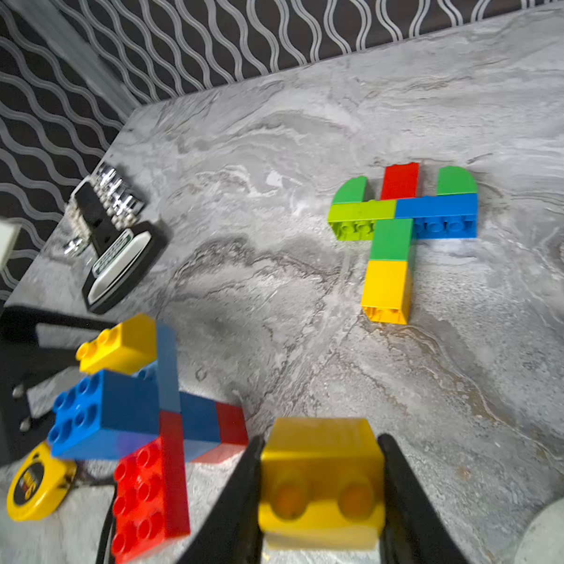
Horizontal move in the image needed to bring the yellow brick at (122, 349) to the blue brick at (445, 216): right.
The answer for where the blue brick at (445, 216) is vertically in the image relative to the yellow brick at (122, 349) is up.
